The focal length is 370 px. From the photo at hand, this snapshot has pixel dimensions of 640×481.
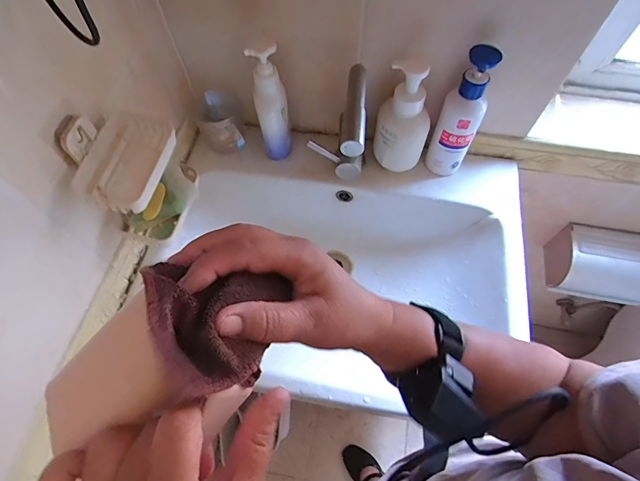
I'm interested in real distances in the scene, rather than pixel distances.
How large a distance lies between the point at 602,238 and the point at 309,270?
34.40 inches

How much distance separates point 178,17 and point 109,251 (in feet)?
1.258

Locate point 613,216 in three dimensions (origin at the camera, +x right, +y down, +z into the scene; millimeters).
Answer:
(631, -51, 794)

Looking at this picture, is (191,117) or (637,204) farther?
(637,204)

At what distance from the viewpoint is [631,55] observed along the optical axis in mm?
608

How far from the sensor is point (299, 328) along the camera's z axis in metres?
0.213

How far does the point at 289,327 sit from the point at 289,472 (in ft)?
3.736

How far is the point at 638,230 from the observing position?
0.815 m

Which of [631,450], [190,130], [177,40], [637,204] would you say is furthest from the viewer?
[637,204]

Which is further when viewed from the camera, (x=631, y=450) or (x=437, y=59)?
(x=437, y=59)

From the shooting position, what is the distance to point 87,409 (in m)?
0.219

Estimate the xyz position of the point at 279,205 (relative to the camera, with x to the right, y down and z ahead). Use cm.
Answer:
(-7.8, -6.7, 71.6)

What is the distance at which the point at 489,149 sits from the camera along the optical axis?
66.8 centimetres

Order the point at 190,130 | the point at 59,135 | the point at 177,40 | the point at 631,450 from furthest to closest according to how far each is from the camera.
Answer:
the point at 190,130 > the point at 177,40 > the point at 59,135 > the point at 631,450

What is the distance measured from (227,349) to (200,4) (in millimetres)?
578

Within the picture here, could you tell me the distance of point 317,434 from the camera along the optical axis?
1.190 metres

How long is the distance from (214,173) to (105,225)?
0.248 m

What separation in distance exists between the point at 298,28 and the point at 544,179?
1.763 feet

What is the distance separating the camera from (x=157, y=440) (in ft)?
0.566

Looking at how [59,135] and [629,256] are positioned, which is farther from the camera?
[629,256]

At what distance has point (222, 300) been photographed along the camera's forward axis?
0.200 meters

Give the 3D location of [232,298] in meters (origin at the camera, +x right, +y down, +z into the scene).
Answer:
(-0.049, 0.032, 0.204)

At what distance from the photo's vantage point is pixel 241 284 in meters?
0.215
